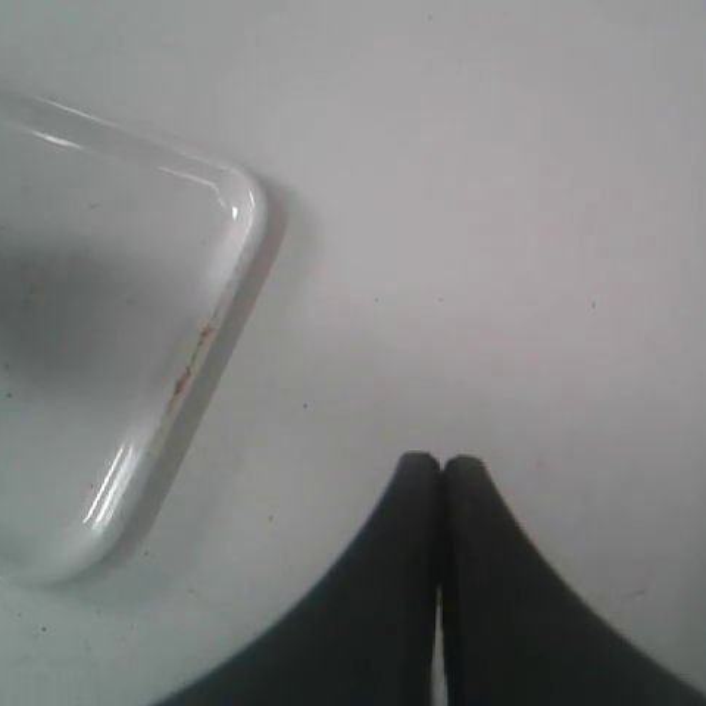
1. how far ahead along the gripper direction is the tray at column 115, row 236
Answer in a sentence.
Moving straight along its axis, the tool tip reaches the level of the tray at column 115, row 236 after 8.6 in.
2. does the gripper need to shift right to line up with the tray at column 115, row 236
no
